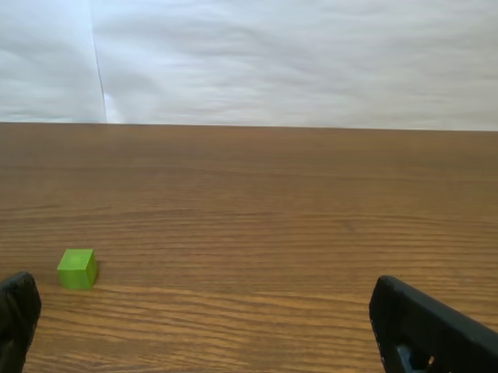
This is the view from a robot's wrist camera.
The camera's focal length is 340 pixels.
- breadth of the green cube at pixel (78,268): 3.5 cm.
